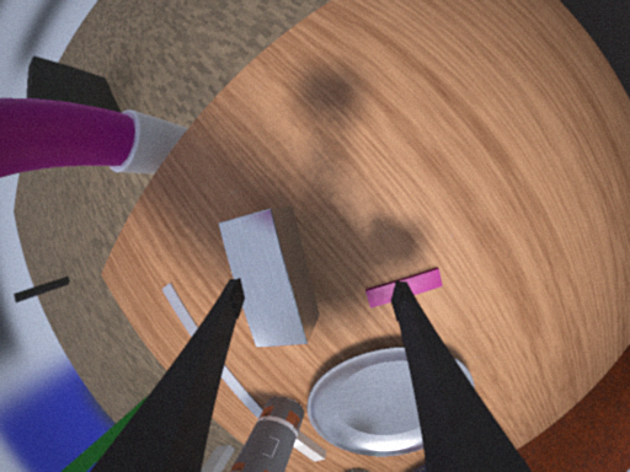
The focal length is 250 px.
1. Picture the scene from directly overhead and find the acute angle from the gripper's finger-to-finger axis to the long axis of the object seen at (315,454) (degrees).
49 deg
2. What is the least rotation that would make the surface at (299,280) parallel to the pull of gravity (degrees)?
0 deg
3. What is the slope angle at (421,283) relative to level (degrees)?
1 deg
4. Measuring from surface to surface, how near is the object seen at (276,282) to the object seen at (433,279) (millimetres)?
52mm
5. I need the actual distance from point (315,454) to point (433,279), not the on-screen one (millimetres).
308mm
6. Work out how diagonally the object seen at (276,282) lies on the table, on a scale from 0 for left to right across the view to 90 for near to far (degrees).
76 deg
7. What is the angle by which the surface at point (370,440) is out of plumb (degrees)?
68 deg
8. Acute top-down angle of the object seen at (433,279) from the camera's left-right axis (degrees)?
19 deg
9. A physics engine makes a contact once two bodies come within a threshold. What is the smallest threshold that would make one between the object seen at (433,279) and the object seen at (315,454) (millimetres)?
233mm
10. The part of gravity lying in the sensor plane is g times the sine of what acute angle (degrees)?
14 deg
